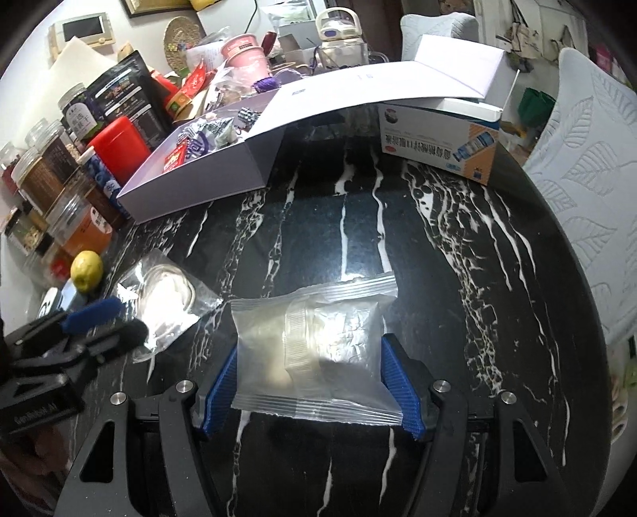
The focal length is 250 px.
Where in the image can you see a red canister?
(116, 145)

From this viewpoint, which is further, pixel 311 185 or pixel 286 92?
pixel 286 92

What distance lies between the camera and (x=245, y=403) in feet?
0.404

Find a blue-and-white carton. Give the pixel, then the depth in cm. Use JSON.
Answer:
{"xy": [438, 139], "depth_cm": 17.8}

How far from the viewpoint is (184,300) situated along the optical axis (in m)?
0.180

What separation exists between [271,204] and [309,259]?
84 millimetres

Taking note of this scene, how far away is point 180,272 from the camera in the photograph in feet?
0.672

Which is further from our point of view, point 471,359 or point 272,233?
point 272,233

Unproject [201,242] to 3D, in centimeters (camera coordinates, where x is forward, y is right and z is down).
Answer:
(22.4, -11.1, -2.8)

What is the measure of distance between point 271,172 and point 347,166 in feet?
0.287

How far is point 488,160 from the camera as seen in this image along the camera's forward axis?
15.8 cm

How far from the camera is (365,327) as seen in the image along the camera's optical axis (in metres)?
0.090

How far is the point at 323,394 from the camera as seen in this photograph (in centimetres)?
8.8

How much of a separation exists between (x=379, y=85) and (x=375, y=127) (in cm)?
9.1

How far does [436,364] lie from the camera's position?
117mm

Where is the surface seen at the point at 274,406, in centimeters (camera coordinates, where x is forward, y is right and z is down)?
(11.5, -2.0, 7.1)

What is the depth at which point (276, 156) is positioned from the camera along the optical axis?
0.283 metres

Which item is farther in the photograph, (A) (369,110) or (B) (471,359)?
(A) (369,110)
